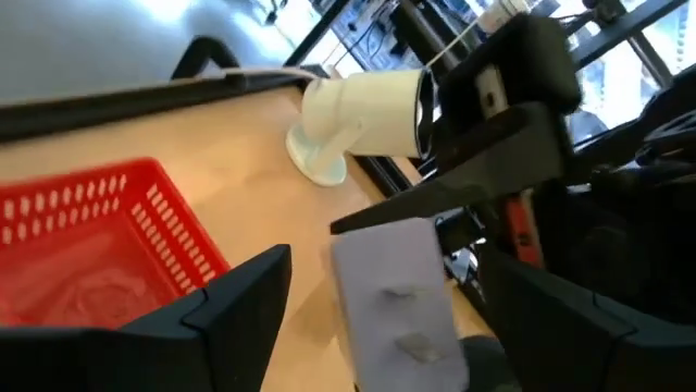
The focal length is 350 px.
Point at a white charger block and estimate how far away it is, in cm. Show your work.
Pixel: (405, 350)
Edge pixels: (345, 325), (451, 301)
Apparent size = sqrt((451 - 345)^2 + (325 - 301)^2) = 109 px
Physical size: about 2.8 cm
Distance from the camera = focal length * physical size / apparent size = 350 * 2.8 / 109 = 9.0 cm
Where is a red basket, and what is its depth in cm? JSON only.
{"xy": [110, 252], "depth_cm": 25.7}
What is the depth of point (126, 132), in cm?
31.8
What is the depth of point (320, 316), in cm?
36.3
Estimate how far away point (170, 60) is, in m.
1.63
